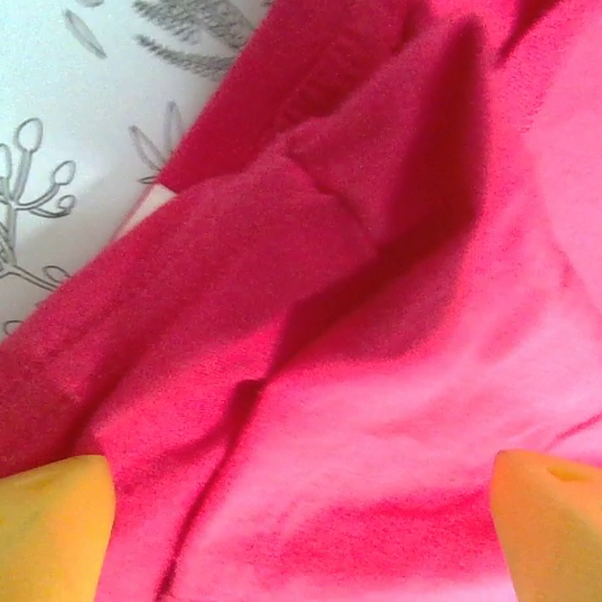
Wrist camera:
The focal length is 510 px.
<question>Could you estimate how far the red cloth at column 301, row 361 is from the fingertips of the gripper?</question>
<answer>It's 2.5 centimeters.</answer>
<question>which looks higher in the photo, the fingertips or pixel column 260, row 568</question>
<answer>In the photo, the fingertips appear higher than pixel column 260, row 568.</answer>
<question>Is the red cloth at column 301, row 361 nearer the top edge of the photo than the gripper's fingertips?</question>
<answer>Yes.</answer>
